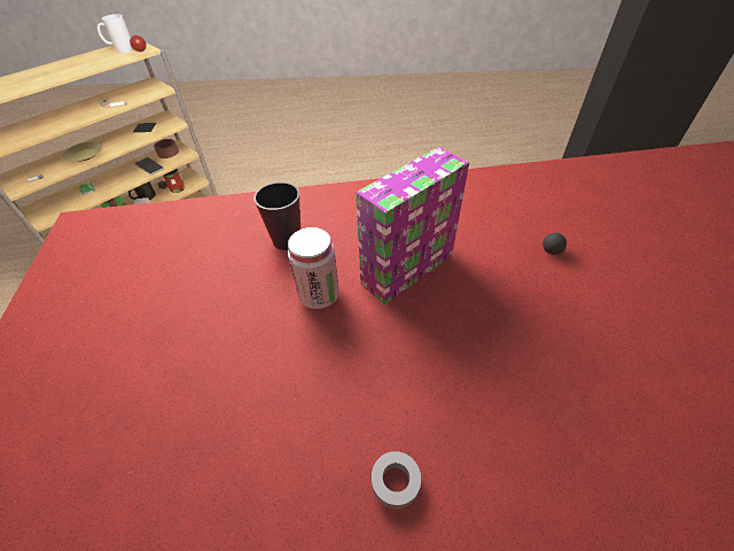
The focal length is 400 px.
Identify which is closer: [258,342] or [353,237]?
[258,342]

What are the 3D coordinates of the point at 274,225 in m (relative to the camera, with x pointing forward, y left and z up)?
(0.709, 0.162, 0.087)

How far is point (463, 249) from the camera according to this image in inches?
29.64

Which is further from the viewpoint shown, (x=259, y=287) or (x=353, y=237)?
(x=353, y=237)

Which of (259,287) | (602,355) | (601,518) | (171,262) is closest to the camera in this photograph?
(601,518)

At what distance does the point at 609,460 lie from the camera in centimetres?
50.0

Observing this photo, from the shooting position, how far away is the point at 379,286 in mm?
650

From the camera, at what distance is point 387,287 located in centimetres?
64.1

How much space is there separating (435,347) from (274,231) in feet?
1.132

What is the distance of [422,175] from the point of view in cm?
57.9

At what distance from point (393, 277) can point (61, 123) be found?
63.36 inches

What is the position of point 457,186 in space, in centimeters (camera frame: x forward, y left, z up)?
(61.2, -13.6, 13.5)

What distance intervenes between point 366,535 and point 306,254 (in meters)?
0.356

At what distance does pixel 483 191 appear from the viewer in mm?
871

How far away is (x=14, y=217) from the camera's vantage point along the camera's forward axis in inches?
85.13

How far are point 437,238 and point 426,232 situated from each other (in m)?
0.045

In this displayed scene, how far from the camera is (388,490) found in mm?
466

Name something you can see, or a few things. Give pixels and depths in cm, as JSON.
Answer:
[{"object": "box", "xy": [408, 222], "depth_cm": 57.6}, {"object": "ball", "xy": [554, 243], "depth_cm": 71.1}, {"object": "jar", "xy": [313, 268], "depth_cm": 58.9}]
